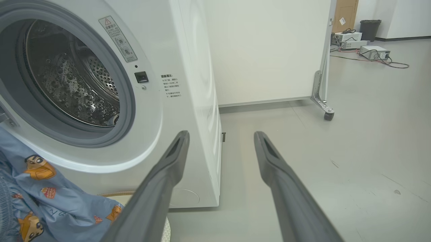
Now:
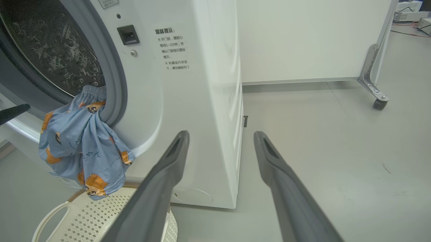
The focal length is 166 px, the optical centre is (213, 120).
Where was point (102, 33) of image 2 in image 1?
[123, 75]
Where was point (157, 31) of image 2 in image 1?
[162, 75]
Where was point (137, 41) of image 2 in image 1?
[147, 80]
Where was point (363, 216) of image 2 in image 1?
[319, 202]
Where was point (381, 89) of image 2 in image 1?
[329, 104]
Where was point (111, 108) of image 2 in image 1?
[121, 126]
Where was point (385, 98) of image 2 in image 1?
[331, 111]
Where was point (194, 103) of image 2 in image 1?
[184, 118]
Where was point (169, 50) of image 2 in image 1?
[168, 86]
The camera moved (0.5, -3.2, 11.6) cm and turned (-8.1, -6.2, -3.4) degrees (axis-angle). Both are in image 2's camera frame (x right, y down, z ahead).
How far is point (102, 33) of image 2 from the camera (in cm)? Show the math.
Match in image 1: (123, 75)
Lens distortion: small
Without the rotation = (123, 75) rotated by (8.1, 6.2, 3.4) degrees = (145, 47)
Disparity in x = 145 − 102 = 43 px
Pixels from centre = 145 − 213 = -68 px
Depth = (focal length × move right − pixels from centre × move ahead) / disparity = (166 × 0.5 − (-68) × 11.6) / 43 = (83 − (-788.8)) / 43 = 871.8 / 43 = 20.3 cm
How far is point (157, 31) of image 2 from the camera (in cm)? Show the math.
Match in image 1: (162, 75)
Lens distortion: small
Without the rotation = (162, 75) rotated by (8.1, 6.2, 3.4) degrees = (183, 48)
Disparity in x = 183 − 157 = 26 px
Pixels from centre = 183 − 213 = -30 px
Depth = (focal length × move right − pixels from centre × move ahead) / disparity = (166 × 0.5 − (-30) × 11.6) / 26 = (83 − (-348)) / 26 = 431 / 26 = 16.6 cm
